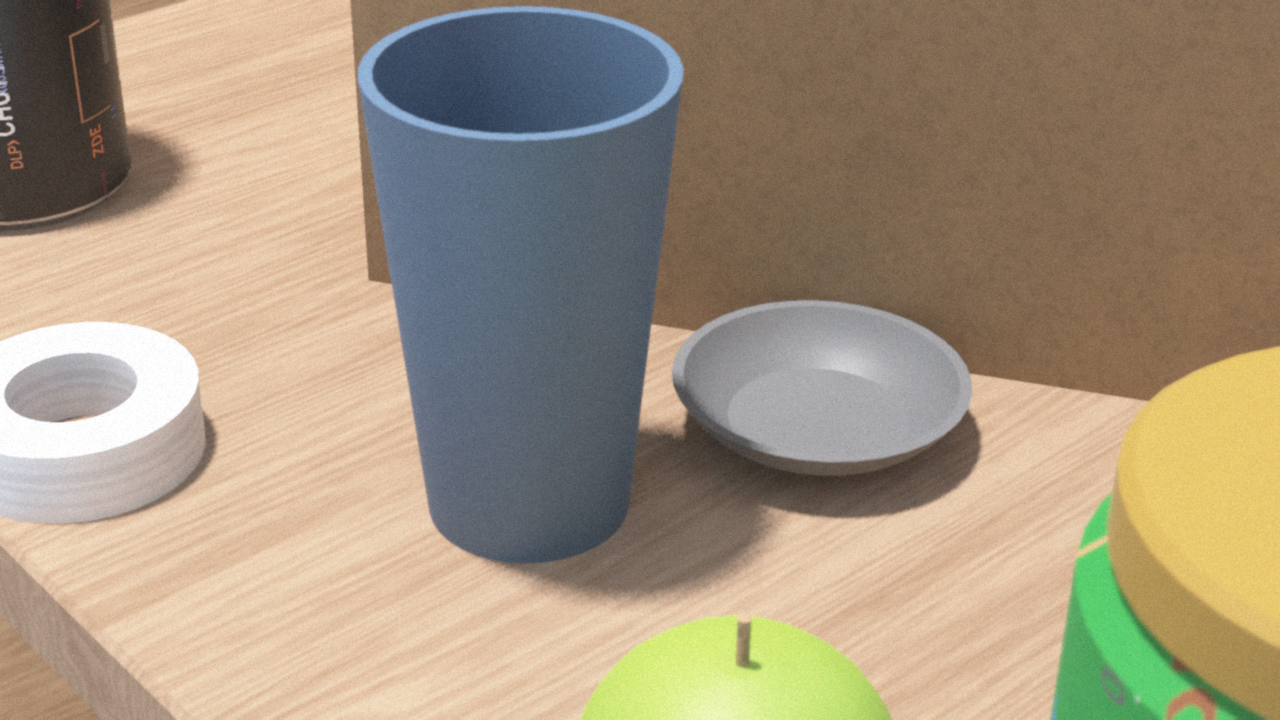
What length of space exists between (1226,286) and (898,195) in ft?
0.279

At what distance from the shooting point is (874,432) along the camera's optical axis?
20.34 inches

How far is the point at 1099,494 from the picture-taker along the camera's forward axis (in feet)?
1.647

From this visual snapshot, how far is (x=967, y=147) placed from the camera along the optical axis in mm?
515

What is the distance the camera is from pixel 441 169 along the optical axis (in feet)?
1.361

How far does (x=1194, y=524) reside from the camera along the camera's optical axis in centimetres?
26.8

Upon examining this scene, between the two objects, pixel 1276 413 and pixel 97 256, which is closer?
pixel 1276 413

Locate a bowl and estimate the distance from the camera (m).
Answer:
[821,386], 0.534 m

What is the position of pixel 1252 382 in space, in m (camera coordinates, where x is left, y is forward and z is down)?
(-0.089, 0.298, 0.003)

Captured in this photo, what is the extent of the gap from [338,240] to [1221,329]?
25.3 cm

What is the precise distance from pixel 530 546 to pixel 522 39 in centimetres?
11.6

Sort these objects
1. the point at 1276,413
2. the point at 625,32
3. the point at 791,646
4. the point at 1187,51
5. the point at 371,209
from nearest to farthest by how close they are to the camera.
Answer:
the point at 1276,413 → the point at 791,646 → the point at 625,32 → the point at 1187,51 → the point at 371,209

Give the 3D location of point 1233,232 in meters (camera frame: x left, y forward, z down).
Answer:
(-0.147, 0.507, -0.031)

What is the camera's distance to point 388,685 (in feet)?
1.441

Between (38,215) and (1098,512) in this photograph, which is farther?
(38,215)

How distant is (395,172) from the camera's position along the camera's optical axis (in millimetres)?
425

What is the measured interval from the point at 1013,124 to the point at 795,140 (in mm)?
56

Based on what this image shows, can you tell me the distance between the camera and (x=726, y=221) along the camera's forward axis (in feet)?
1.786
